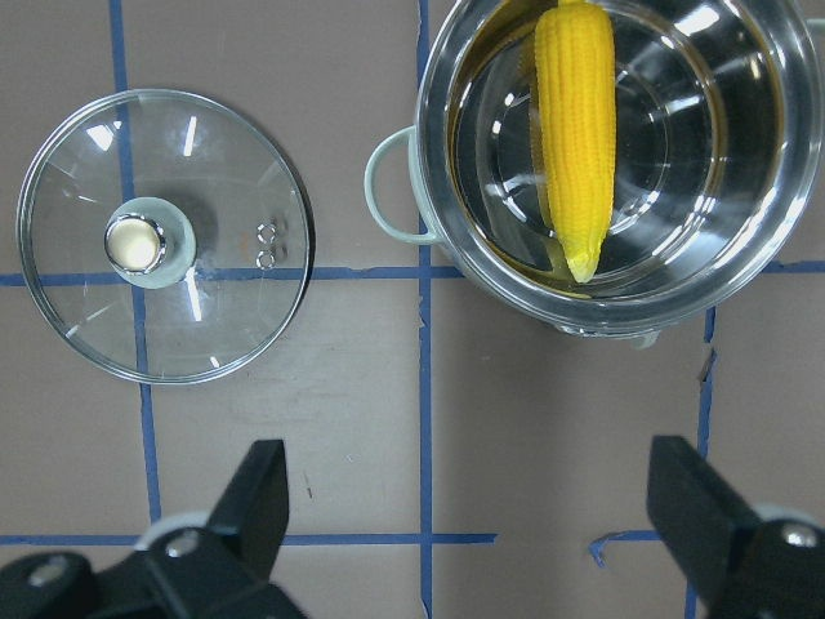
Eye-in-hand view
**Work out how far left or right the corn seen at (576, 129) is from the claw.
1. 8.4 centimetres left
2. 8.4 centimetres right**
2. 8.4 centimetres right

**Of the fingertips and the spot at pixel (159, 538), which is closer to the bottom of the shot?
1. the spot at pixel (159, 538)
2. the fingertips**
1. the spot at pixel (159, 538)

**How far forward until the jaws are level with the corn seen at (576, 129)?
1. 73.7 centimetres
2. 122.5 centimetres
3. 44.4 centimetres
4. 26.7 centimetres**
4. 26.7 centimetres

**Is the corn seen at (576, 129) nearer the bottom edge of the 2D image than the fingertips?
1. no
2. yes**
1. no

